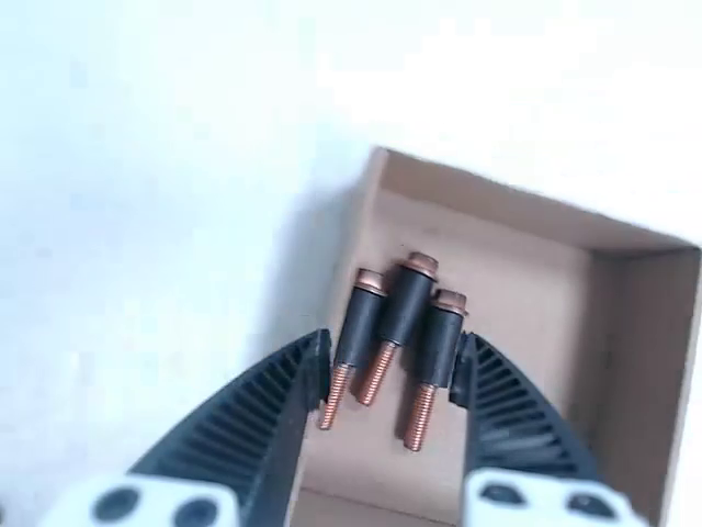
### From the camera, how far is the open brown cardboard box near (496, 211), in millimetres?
226mm.

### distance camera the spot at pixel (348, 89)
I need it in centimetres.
24.1cm.

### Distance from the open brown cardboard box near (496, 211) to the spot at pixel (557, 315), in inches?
2.4in.

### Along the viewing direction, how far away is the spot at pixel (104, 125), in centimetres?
22.8cm.

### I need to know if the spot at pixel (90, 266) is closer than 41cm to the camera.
Yes.

